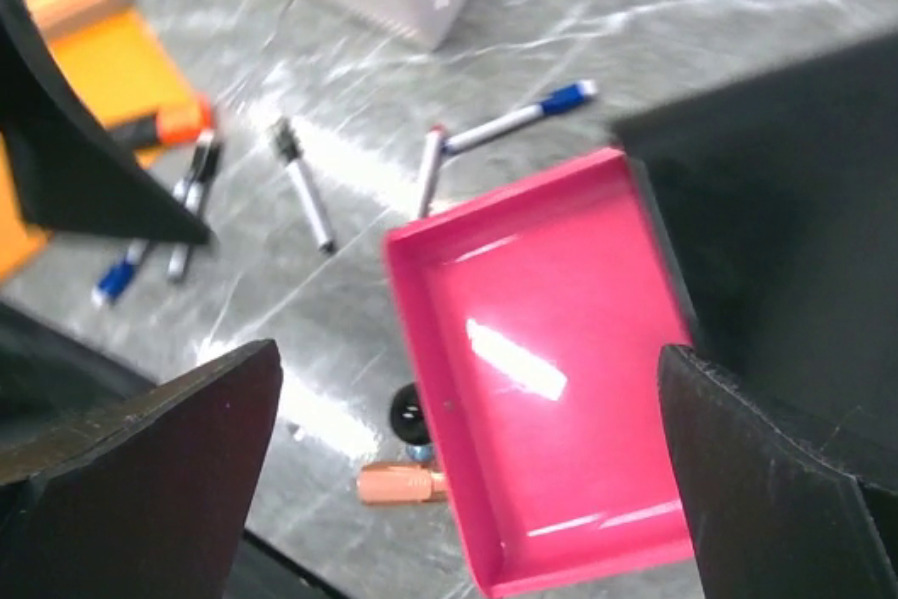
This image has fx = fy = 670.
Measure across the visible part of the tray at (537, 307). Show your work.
Actual size ≈ 17.3 cm
Opposite edges: (502, 189), (614, 572)
Apparent size = √((614 - 502)² + (572 - 189)²) = 399 px
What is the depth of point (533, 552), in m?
0.31
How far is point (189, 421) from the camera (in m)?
0.11
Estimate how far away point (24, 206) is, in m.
0.27
